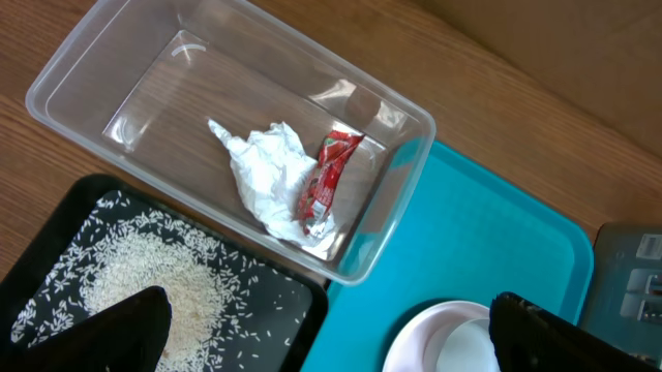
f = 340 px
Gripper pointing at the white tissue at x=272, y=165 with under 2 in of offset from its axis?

Nope.

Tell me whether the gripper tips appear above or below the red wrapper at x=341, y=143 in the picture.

Below.

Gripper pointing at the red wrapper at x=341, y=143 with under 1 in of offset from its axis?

Nope.

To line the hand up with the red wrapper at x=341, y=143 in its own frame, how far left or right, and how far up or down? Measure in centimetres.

right 1.0, down 5.4

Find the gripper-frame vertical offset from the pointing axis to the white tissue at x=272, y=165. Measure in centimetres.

down 6.0

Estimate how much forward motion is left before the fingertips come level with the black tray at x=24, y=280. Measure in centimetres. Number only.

17.2

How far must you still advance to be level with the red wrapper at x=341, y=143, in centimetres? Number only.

30.4

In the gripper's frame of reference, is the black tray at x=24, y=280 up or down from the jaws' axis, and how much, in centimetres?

down 14.6

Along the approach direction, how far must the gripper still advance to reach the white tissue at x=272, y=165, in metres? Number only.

0.250

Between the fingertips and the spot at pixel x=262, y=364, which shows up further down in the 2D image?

The spot at pixel x=262, y=364.

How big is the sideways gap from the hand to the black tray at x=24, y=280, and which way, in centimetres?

left 29.1

